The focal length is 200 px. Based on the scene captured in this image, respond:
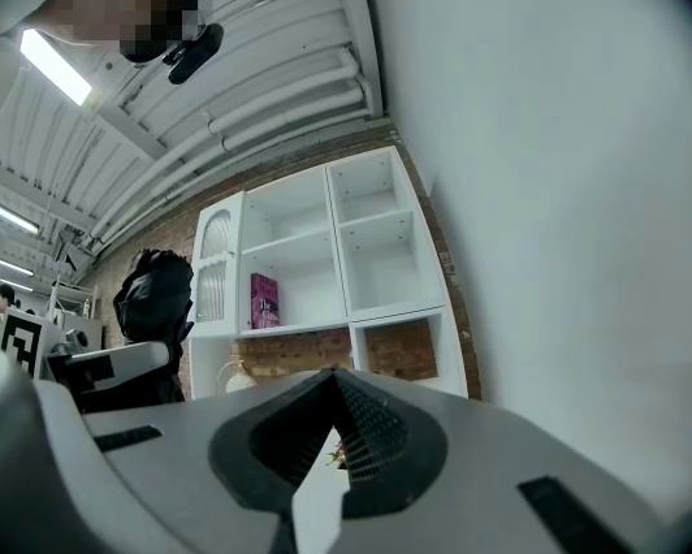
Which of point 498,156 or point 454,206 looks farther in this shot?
point 454,206

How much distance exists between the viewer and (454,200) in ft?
2.369

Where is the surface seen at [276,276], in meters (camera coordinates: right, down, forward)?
(-0.352, -0.003, 0.953)

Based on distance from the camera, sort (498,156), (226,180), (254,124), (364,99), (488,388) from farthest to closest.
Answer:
(226,180), (254,124), (364,99), (488,388), (498,156)

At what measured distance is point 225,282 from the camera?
704 millimetres

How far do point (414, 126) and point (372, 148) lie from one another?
36.8cm

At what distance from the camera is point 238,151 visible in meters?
1.224

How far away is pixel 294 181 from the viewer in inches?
32.43

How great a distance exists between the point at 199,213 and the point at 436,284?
1.819 metres

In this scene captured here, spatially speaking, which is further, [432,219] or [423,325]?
[432,219]

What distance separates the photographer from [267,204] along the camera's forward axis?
0.933 m

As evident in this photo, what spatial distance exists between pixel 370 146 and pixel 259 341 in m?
1.417

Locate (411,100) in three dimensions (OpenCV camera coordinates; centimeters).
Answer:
(34.6, -88.2, 76.2)

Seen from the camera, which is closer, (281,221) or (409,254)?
(409,254)

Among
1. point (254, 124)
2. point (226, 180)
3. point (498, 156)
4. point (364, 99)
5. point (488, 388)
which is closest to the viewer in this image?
point (498, 156)

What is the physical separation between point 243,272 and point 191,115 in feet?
5.343

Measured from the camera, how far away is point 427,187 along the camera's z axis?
38.86 inches

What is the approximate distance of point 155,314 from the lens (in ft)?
0.479

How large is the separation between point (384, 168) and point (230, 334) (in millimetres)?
949

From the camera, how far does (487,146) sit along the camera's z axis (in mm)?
412

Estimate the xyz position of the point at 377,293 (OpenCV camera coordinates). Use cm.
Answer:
(13.6, 6.9, 82.9)

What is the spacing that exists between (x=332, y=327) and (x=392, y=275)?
354 millimetres

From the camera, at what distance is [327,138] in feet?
4.251
